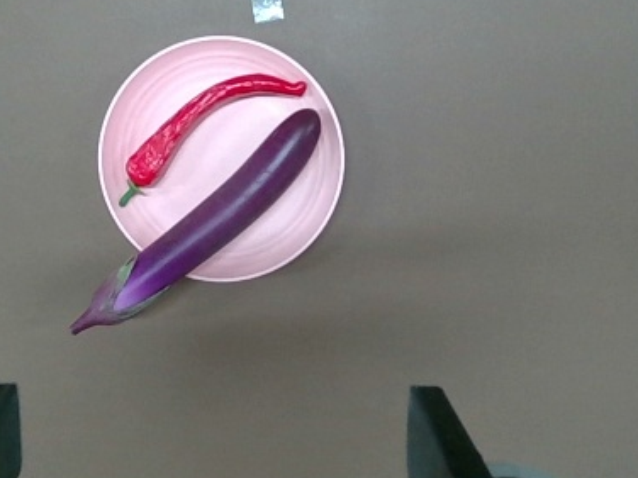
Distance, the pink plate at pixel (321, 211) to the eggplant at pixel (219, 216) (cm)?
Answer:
8.9
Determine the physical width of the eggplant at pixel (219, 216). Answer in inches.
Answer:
1.4
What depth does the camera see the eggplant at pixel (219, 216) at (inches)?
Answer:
19.2
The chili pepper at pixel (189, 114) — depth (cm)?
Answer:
52.2
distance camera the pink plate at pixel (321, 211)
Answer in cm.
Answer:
52.9
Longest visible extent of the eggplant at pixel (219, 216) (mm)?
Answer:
230
